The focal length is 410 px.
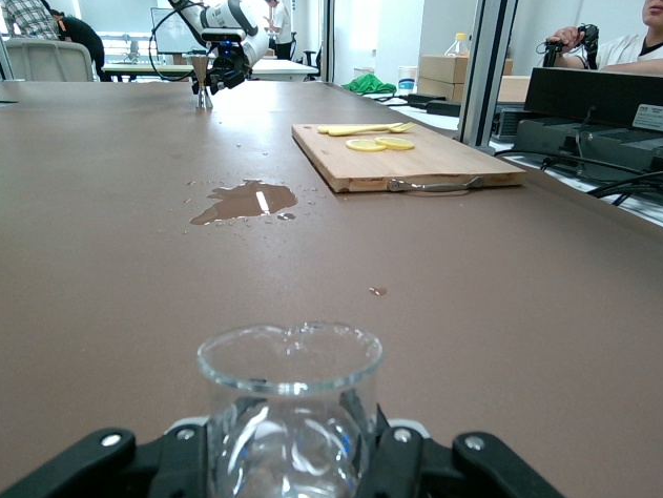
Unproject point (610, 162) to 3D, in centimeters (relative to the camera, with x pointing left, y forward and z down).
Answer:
(-35.1, 50.4, -10.9)

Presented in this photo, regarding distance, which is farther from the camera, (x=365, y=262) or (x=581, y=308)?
(x=365, y=262)

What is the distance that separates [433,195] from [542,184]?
0.526 feet

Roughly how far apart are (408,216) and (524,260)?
0.375ft

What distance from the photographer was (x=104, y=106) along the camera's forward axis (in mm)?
988

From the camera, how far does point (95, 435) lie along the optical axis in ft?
0.34

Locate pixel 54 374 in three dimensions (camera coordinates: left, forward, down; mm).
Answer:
(134, 196, 61)

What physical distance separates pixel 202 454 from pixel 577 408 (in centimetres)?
16.7

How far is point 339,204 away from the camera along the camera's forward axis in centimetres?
41.5

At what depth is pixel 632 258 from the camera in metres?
0.32

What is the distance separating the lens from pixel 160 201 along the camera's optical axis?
0.41 m

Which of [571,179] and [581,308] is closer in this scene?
[581,308]

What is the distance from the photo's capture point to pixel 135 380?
193 mm

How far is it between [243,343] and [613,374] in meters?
0.19

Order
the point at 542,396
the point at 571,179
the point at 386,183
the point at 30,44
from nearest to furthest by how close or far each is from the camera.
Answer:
the point at 542,396 < the point at 386,183 < the point at 571,179 < the point at 30,44

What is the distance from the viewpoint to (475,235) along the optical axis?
35.6 cm

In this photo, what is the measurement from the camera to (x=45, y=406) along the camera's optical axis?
17.9 centimetres

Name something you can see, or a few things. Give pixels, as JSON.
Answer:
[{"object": "clear glass beaker", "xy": [290, 402]}]
